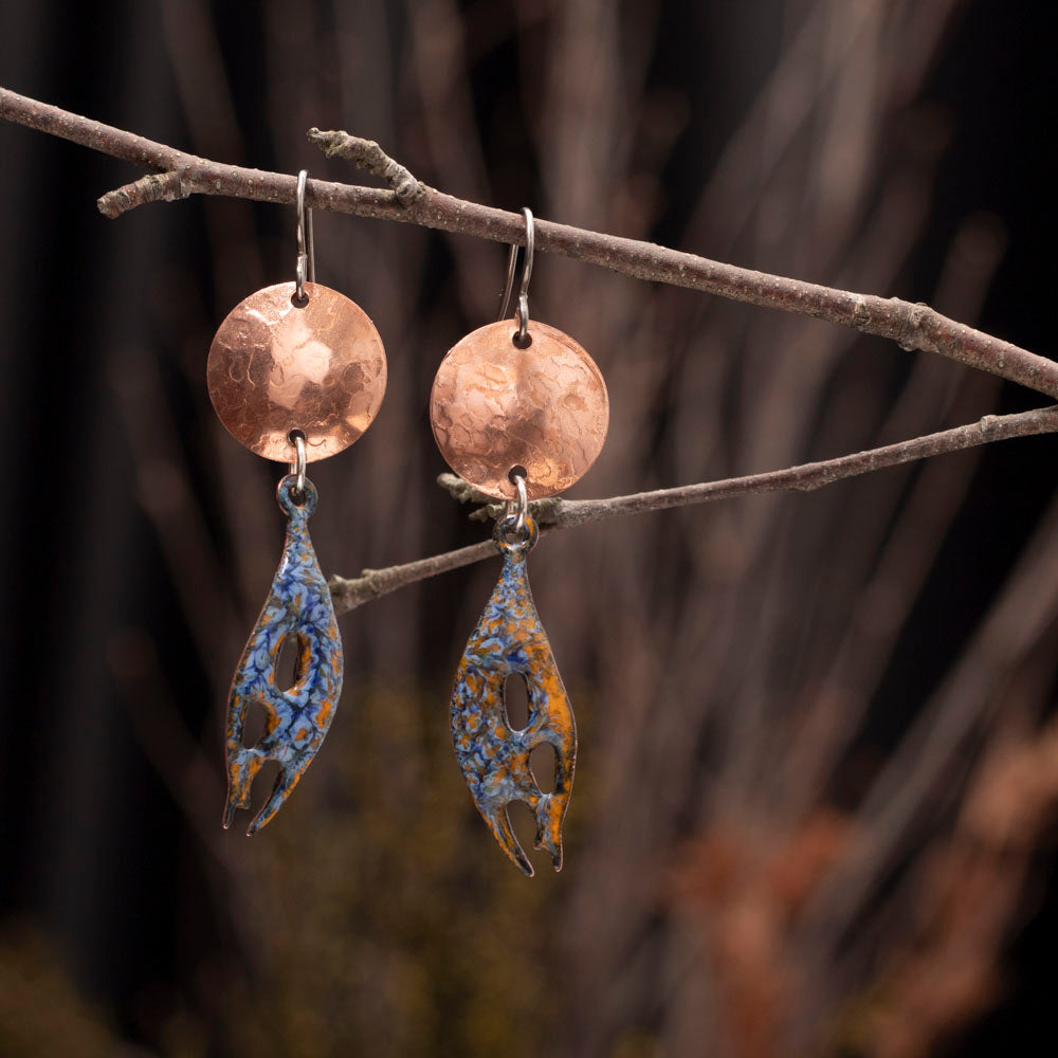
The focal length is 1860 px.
- Give the 3D distance separating the silver ear wire at (524, 278) and the hammered copper disc at (297, 371). [meters]
- About 0.03 metres.
- Give the 3D distance separating the dangling earring at (514, 458) and the enamel pendant at (310, 671). [meters]
- About 0.03 metres.
- Give the 3D distance separating the surface at (261, 323) and the copper disc at (518, 408). [meters]
- About 0.03 metres.
- Give the 3D distance separating the surface at (560, 240) and the surface at (265, 433). [meters]
- About 0.04 metres.
- Looking at this photo, what's the depth of the surface at (261, 323)? [meters]
- About 0.20 metres.
- I'm checking: the silver ear wire at (524, 278) further than 0.09 metres from the camera? Write 1 for yes and 0 for no.
- 1
- Say the depth of the dangling earring at (514, 458). [meters]
- About 0.20 metres.
- Tell me the distance between the camera and the copper disc at (518, 408). [meters]
- About 0.20 metres.
